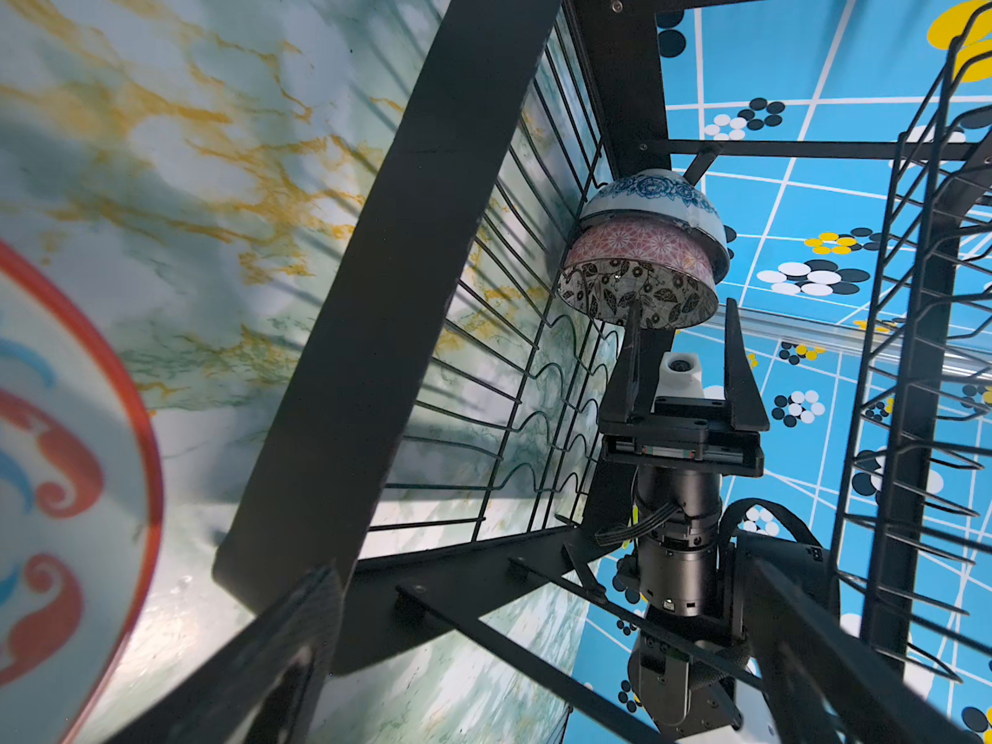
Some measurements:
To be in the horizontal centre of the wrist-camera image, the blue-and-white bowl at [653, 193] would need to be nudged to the left.
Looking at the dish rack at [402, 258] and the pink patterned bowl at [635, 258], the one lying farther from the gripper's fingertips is the pink patterned bowl.
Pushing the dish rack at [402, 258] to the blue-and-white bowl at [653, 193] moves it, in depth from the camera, farther
